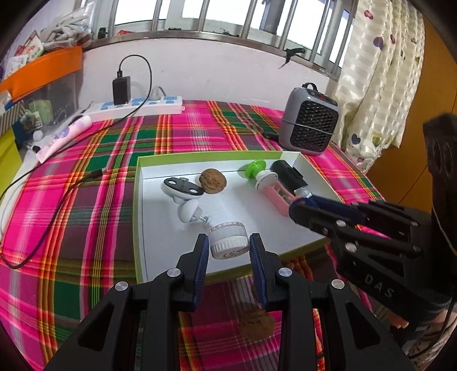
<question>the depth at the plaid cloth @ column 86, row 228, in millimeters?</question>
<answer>Roughly 143mm.</answer>
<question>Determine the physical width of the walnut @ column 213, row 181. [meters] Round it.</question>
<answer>My estimate is 0.03m.</answer>
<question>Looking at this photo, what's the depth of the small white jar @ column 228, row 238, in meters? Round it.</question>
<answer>Maybe 0.11m.</answer>
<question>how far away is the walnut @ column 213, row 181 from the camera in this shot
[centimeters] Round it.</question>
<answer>Approximately 20cm.</answer>
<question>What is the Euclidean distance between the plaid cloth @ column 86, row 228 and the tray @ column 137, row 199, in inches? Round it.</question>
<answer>About 3in, straight-line.</answer>
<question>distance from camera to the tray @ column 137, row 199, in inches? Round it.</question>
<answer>Depth: 6in.</answer>
